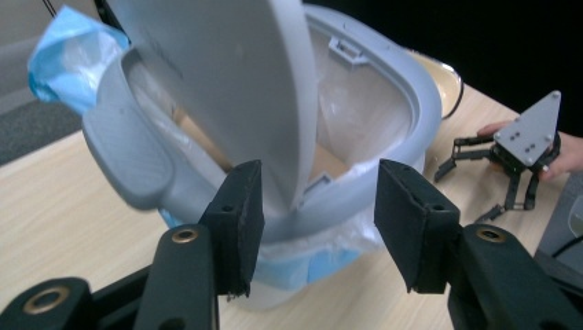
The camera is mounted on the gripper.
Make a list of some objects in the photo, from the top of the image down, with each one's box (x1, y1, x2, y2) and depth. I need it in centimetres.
- gray plastic trash bin: [84, 0, 441, 308], 24.1 cm
- blue plastic bag: [28, 6, 129, 114], 18.7 cm

